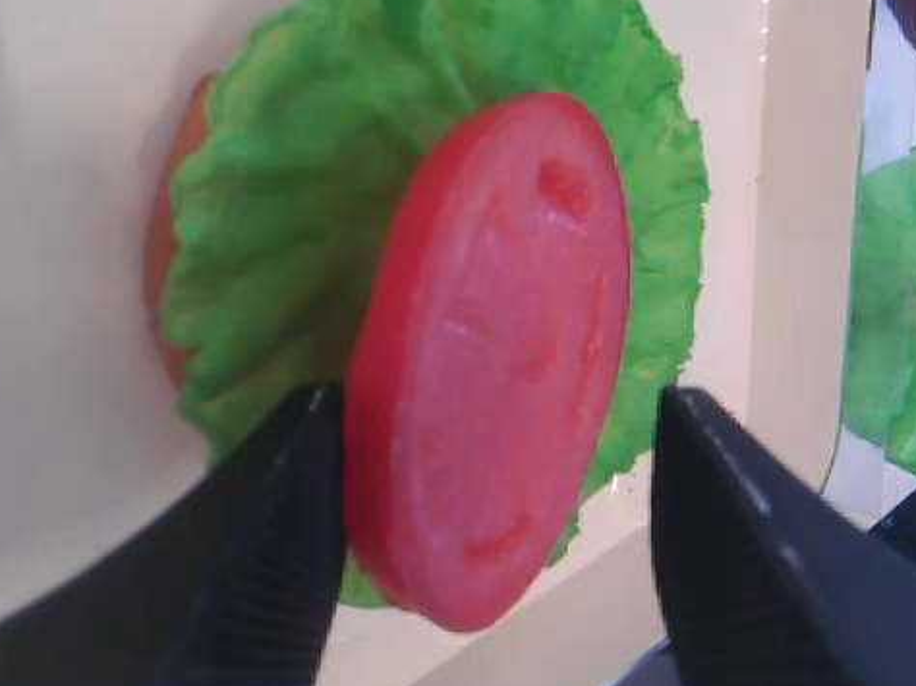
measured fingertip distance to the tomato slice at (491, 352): 0.9 centimeters
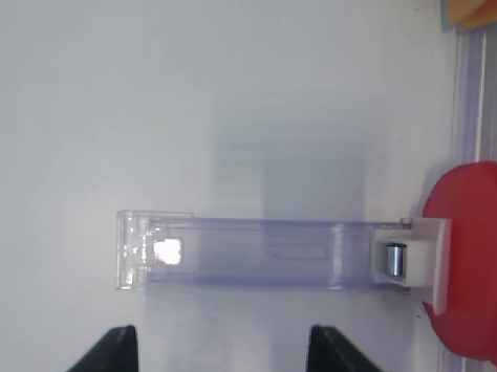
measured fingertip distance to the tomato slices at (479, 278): 12.2 centimeters
